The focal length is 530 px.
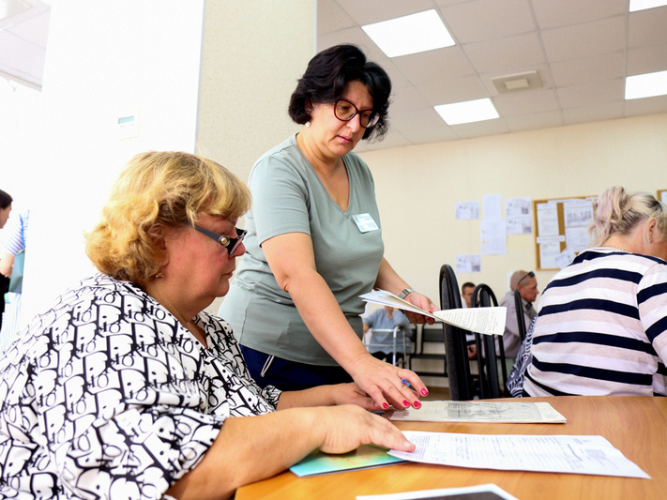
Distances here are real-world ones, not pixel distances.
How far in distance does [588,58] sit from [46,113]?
4.13 metres

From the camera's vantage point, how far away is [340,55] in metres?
1.31

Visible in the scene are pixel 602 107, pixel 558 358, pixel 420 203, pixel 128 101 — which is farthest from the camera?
pixel 420 203

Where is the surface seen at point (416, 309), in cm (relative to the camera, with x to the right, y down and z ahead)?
(15, 11, 98)

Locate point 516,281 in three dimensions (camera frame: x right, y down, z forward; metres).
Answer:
(1.83, 0.32, 5.26)

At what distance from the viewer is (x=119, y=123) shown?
2.13 m

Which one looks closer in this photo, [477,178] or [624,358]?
[624,358]

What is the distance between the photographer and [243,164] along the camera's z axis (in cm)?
217

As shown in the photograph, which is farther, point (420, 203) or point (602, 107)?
point (420, 203)

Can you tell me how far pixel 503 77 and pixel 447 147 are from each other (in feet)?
5.92

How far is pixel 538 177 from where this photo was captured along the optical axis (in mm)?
6025

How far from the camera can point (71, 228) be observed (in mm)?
2130

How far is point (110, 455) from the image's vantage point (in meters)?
0.59

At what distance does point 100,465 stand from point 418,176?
20.8ft

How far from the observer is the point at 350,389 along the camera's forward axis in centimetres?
107

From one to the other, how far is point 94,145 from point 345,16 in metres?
2.41

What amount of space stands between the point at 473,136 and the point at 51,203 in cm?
520

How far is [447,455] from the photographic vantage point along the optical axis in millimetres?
721

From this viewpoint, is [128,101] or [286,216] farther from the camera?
[128,101]

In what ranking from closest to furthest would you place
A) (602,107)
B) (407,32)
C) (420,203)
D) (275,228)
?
1. (275,228)
2. (407,32)
3. (602,107)
4. (420,203)

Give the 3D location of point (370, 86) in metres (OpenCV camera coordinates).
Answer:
(0.09, -0.42, 1.34)

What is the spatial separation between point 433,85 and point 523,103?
1.07m

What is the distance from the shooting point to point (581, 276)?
1481mm
